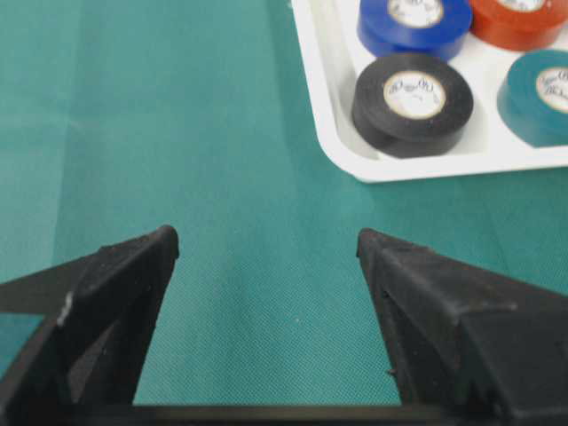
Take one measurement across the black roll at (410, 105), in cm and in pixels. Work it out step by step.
Physical span ≈ 6.9 cm
Edge pixels: (353, 105), (472, 105)
Span in the image = 472 - 353 = 119 px
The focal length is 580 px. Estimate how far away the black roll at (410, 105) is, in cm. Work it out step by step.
Distance from the camera = focal length · physical span / span in the image = 580 · 6.9 / 119 = 33.6 cm
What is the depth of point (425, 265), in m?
0.116
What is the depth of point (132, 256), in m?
0.121
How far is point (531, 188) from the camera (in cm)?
33.4
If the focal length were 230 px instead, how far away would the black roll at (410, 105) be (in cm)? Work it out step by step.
Distance from the camera = focal length · physical span / span in the image = 230 · 6.9 / 119 = 13.3 cm
